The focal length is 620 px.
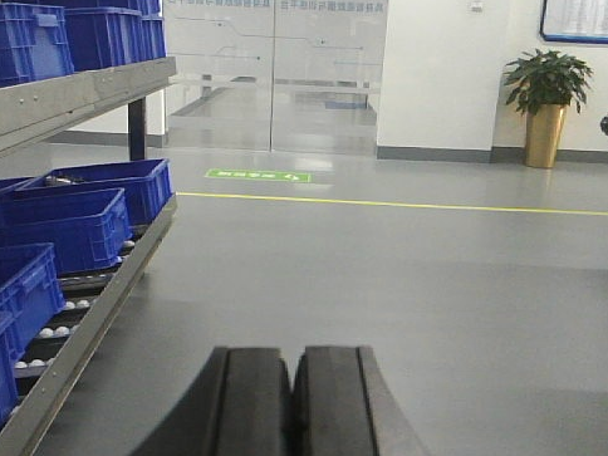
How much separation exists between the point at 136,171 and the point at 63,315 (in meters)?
0.909

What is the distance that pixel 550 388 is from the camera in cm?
192.6

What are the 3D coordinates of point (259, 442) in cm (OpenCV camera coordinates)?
(-0.6, 3.1, 8.9)

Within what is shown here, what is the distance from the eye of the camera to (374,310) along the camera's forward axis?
2.378 meters

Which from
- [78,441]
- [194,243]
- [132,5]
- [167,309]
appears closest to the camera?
[78,441]

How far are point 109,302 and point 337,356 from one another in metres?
1.532

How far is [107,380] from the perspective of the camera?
185.0cm

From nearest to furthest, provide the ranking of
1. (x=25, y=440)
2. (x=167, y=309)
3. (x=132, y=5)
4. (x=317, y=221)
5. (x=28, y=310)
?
(x=25, y=440), (x=28, y=310), (x=132, y=5), (x=167, y=309), (x=317, y=221)

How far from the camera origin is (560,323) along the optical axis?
7.714 feet

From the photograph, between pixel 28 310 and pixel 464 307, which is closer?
pixel 28 310

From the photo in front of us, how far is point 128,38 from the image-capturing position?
1761mm

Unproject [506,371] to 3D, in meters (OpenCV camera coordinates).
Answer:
(0.644, 0.455, 2.005)

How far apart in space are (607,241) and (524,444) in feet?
6.478

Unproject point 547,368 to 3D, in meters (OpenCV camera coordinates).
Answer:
(0.779, 0.451, 2.032)

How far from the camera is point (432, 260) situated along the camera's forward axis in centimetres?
291.3

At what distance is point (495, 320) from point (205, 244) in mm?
1387

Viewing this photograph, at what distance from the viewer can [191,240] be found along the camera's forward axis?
3049 mm

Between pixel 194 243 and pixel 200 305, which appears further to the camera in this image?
pixel 194 243

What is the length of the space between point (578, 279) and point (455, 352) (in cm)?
98.9

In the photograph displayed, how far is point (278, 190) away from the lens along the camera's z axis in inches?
159.35

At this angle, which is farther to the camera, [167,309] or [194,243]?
[194,243]

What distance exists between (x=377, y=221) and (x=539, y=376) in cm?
159.8

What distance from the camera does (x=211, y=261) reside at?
2.778m
